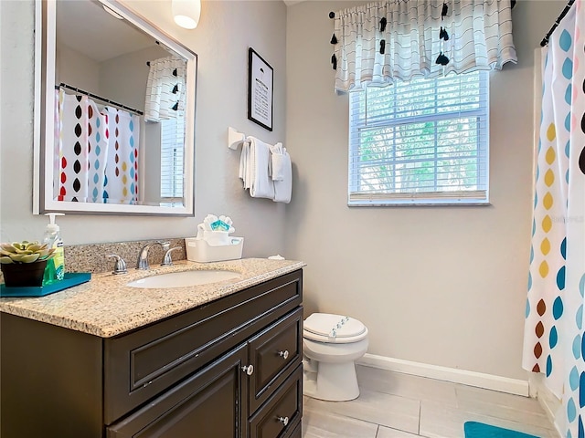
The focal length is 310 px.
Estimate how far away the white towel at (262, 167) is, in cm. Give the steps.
Opposite edges: (257, 138), (259, 198)
Real span: about 36.9 cm
Span in the image = sqrt((259 - 257)^2 + (198 - 138)^2) = 60 px
Depth = focal length * real span / span in the image = 310 * 36.9 / 60 = 190.7 cm
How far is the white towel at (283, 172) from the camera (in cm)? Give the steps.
Opposite edges: (281, 147), (284, 203)
Real span: about 39.1 cm
Span in the image = sqrt((284 - 281)^2 + (203 - 147)^2) = 56 px
Depth = focal length * real span / span in the image = 310 * 39.1 / 56 = 216.4 cm
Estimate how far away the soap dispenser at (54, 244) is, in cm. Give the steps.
Opposite edges: (55, 212), (54, 282)
Real span: about 19.2 cm
Span in the image = sqrt((55 - 54)^2 + (282 - 212)^2) = 70 px
Depth = focal length * real span / span in the image = 310 * 19.2 / 70 = 85.0 cm
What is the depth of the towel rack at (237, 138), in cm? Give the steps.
Opposite edges: (231, 127), (231, 149)
Real span: about 13.1 cm
Span in the image = 149 - 127 = 22 px
Depth = focal length * real span / span in the image = 310 * 13.1 / 22 = 184.6 cm
